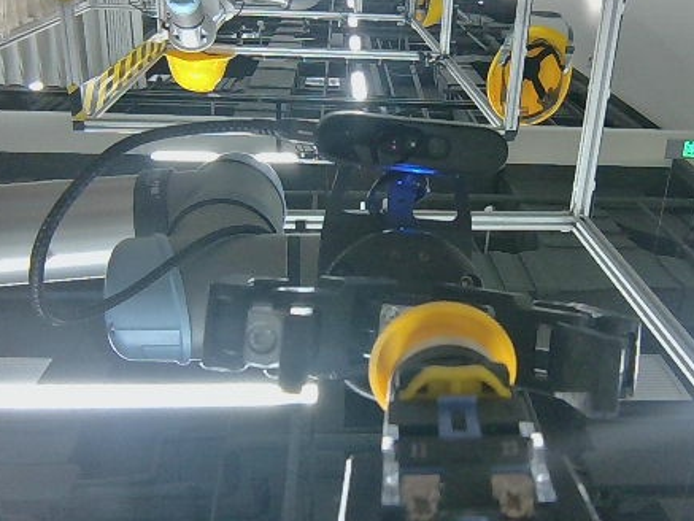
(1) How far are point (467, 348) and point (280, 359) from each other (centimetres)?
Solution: 7.0 centimetres
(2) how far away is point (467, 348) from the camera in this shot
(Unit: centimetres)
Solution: 17.9 centimetres
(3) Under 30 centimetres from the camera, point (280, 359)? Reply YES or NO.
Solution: YES
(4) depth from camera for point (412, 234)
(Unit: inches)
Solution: 12.0 inches
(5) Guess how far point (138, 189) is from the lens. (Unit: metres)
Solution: 0.473 metres
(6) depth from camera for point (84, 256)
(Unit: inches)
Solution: 19.5 inches
